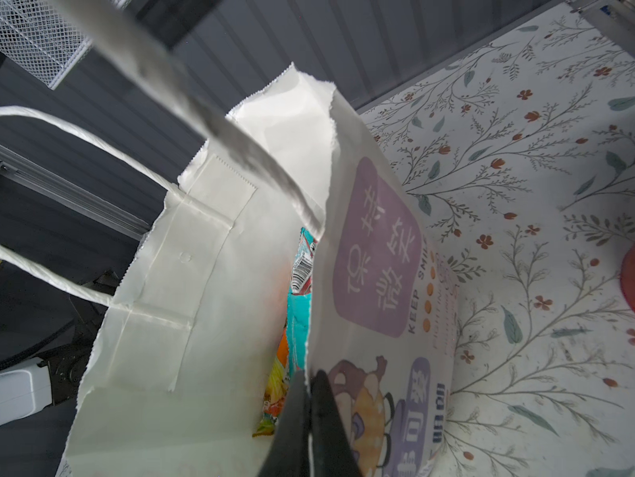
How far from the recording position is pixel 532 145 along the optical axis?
13.23 inches

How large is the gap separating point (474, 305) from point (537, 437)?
0.363 ft

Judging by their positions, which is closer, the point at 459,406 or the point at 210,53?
the point at 459,406

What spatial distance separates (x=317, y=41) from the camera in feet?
1.540

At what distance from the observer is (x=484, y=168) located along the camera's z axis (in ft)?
1.169

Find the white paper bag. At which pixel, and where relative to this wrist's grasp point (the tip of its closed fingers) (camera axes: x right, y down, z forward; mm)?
(377,247), offset (31, -45, 28)

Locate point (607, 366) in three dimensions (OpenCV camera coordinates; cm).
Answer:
(24.2, 9.9, 23.1)

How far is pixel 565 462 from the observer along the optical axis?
0.222 meters

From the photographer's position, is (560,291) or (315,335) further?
(560,291)

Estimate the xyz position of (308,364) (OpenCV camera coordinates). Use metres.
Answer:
(-0.003, 0.037, 0.085)

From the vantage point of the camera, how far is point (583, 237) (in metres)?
0.274

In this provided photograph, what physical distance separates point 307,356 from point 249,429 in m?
0.202

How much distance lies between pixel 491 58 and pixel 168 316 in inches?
21.66

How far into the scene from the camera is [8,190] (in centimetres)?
64.0

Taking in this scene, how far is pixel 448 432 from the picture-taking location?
0.266 metres

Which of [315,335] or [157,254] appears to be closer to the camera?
[315,335]

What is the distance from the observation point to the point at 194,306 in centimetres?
20.3

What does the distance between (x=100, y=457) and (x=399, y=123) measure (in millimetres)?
519
